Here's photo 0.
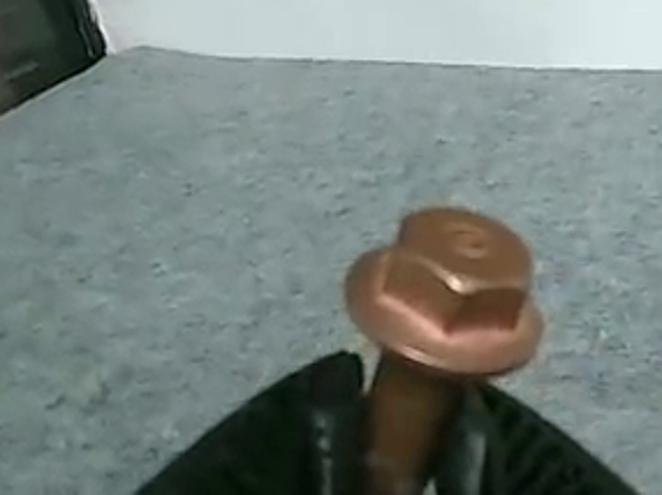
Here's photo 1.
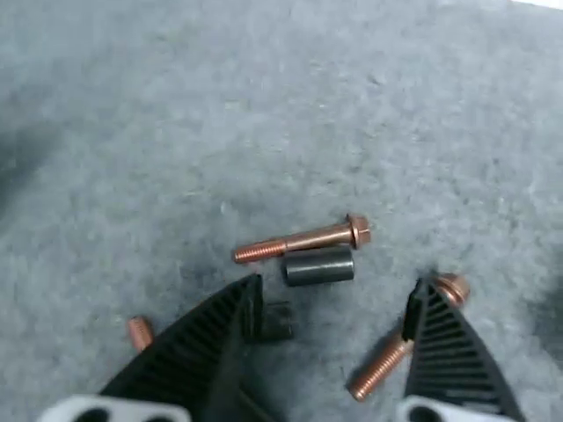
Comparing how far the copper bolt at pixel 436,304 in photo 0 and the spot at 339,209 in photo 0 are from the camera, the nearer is the copper bolt at pixel 436,304 in photo 0.
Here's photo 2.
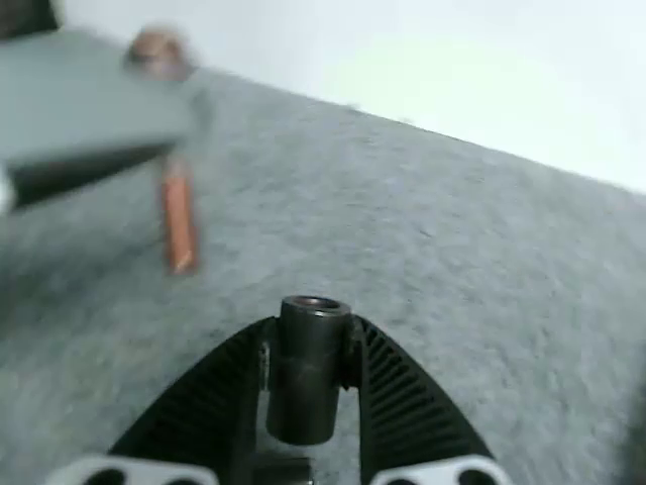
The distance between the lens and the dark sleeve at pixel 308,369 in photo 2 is 11.2 centimeters.
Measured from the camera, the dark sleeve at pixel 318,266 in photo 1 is 19.3 centimeters away.
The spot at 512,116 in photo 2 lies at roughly 42.0 centimeters from the camera.
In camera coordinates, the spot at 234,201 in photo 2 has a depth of 34.2 centimeters.
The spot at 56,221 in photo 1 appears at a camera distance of 23.1 centimeters.
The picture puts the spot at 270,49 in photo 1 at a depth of 32.8 centimeters.
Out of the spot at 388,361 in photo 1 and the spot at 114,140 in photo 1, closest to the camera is the spot at 388,361 in photo 1.
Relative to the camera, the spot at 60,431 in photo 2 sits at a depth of 19.8 centimeters.
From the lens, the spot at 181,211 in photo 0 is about 51.3 centimeters away.
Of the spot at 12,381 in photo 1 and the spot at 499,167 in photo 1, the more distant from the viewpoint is the spot at 499,167 in photo 1.
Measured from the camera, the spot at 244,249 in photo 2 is 30.0 centimeters away.
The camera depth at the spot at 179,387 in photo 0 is 39.0 centimeters.
